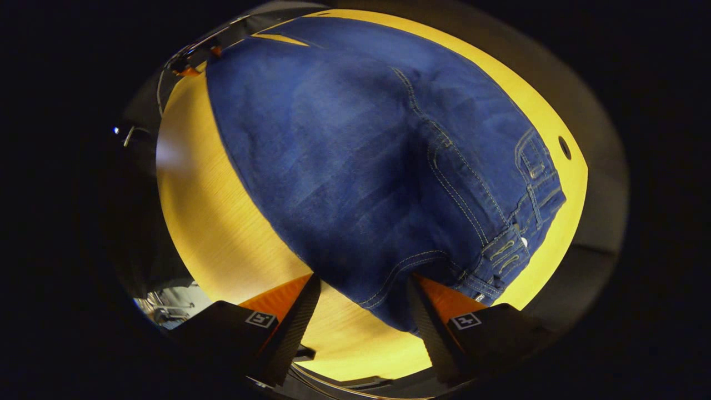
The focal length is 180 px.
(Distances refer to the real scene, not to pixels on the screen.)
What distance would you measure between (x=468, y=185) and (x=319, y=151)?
0.418 feet

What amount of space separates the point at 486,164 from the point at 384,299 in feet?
0.535

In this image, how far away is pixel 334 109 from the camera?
0.133 metres

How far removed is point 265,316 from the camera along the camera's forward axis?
6.3cm

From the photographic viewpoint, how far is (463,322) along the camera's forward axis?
55 millimetres

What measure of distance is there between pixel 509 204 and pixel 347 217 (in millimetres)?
157

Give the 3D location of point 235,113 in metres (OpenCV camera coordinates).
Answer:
(-0.137, -0.117, 0.139)

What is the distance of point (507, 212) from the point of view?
4.94 inches

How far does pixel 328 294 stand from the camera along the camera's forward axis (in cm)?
13.5

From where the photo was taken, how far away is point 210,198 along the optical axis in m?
0.142

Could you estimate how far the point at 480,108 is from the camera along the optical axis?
131mm

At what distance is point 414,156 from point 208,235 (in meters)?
0.224

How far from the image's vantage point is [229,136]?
140mm

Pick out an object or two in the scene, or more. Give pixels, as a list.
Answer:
- waist (516, 234)

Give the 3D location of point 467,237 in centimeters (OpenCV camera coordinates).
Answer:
(9.5, 3.2, 12.9)
